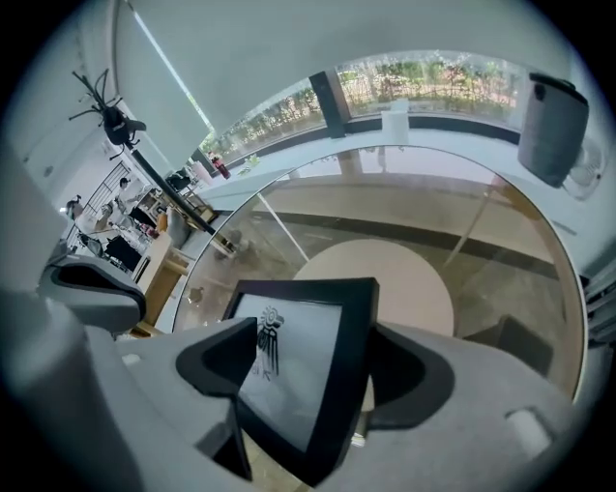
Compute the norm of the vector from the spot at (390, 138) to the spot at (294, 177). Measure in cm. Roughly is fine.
Approximately 35 cm.
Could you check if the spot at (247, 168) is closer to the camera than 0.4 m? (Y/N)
N
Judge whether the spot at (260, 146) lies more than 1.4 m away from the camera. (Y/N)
N
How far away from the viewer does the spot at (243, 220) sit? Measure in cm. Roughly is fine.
The camera is 35 cm from the spot at (243, 220).
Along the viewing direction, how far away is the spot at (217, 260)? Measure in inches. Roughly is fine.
It's about 12 in away.
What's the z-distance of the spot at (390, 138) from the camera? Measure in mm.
379 mm or so.
